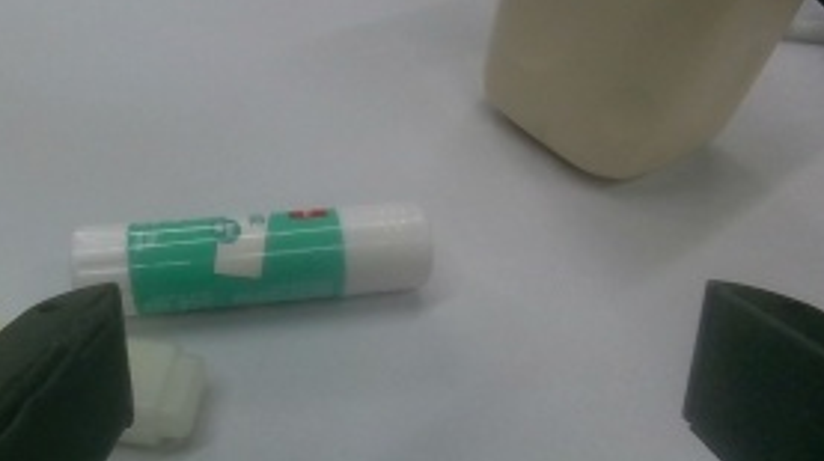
Lengthwise, the green glue stick comes in at around nine centimetres.
